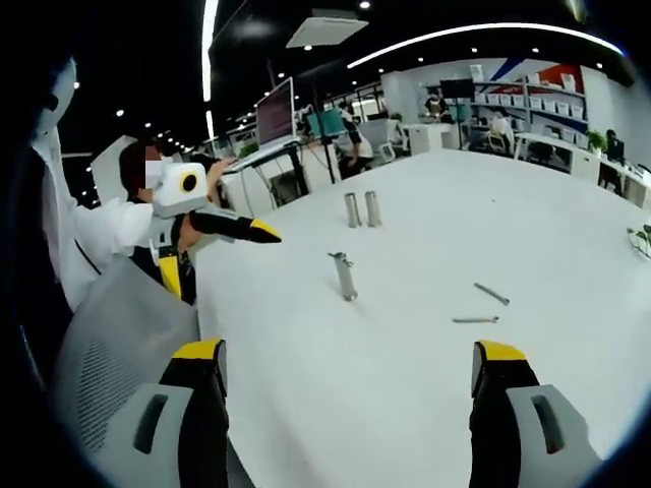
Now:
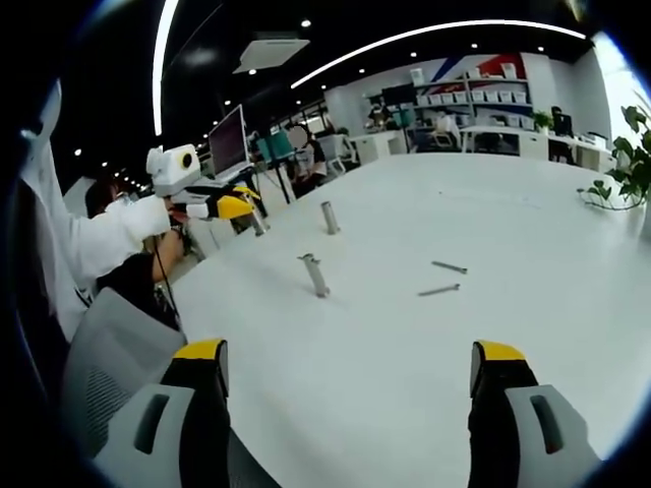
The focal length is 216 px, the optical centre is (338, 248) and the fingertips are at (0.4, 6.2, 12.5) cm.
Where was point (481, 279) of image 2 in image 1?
[521, 314]
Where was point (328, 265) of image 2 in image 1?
[361, 265]
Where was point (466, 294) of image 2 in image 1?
[504, 327]
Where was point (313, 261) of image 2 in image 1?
[345, 262]
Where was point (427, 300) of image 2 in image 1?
[462, 328]
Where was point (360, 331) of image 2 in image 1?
[382, 351]
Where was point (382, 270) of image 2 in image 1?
[420, 282]
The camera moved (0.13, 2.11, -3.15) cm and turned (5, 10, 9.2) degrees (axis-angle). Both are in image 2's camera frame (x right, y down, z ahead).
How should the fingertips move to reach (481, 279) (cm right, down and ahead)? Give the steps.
Same point in image 1: (521, 314)
Lens distortion: too large to triangulate
Estimated depth ≈ 22.4 cm
Right of the camera ≈ 17.7 cm
Down from the camera ≈ 3.8 cm
From the fingertips = (right, down, depth) - fingertips = (17.7, 3.8, 22.4) - (0.4, 6.2, 12.5) = (17.3, -2.4, 9.9) cm
Would closing now pinch that exact spot? no
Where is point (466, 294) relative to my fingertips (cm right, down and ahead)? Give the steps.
Same point in image 1: (504, 327)
Lens distortion: too large to triangulate
Estimated depth ≈ 21.5 cm
Right of the camera ≈ 14.7 cm
Down from the camera ≈ 5.3 cm
From the fingertips = (right, down, depth) - fingertips = (14.7, 5.3, 21.5) - (0.4, 6.2, 12.5) = (14.3, -0.9, 9.0) cm
Would closing now pinch that exact spot? no
